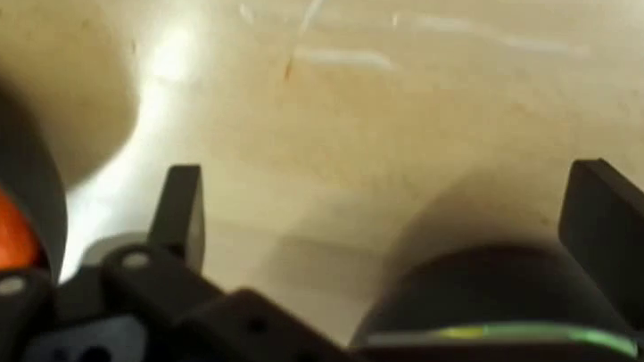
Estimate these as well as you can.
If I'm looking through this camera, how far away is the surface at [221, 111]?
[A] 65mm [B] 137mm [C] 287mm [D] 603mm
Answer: [C]
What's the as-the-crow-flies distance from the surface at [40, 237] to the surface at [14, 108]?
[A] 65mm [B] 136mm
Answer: [A]
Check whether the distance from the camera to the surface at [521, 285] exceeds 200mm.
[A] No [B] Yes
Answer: [B]
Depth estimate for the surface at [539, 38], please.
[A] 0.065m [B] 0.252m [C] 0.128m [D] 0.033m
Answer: [B]
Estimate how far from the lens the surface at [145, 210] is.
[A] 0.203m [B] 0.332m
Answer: [B]
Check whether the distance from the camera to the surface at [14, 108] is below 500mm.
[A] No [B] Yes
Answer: [B]
